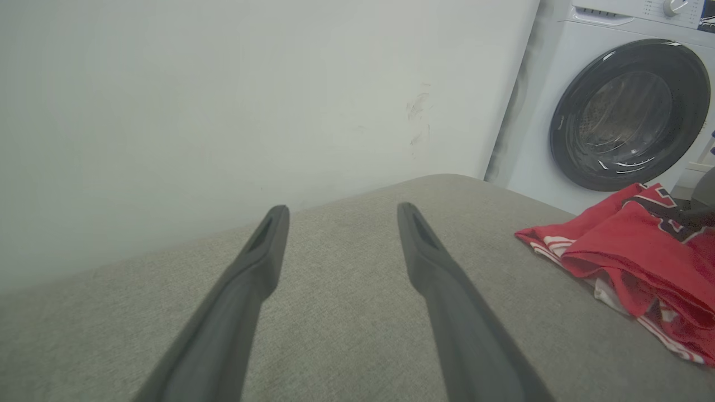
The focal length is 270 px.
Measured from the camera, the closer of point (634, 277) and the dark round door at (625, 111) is point (634, 277).
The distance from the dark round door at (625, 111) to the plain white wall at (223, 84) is 128.6 cm.
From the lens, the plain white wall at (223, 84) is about 41.5 cm away.
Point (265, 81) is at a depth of 45.3 cm.
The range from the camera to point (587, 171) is 96.9 cm.
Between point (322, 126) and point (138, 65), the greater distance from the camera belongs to point (322, 126).
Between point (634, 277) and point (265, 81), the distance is 53.0 cm.
